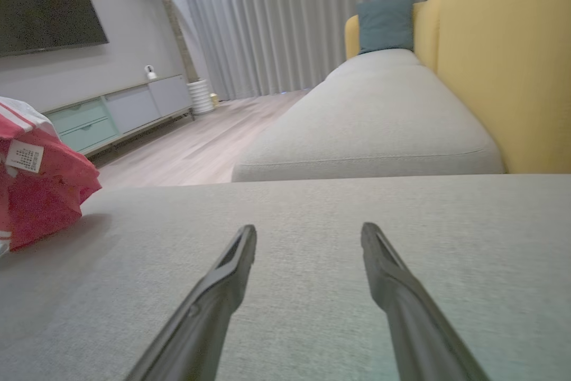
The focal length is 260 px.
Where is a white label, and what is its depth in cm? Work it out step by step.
Pixel: (25, 156)
Edges: (21, 169), (28, 144)
Span in the image = sqrt((28 - 21)^2 + (169 - 144)^2) = 26 px
True span: about 2.6 cm
Depth = focal length * true span / span in the image = 260 * 2.6 / 26 = 26.0 cm
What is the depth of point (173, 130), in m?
2.700
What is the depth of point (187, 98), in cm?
289.0
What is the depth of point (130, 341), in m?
0.178
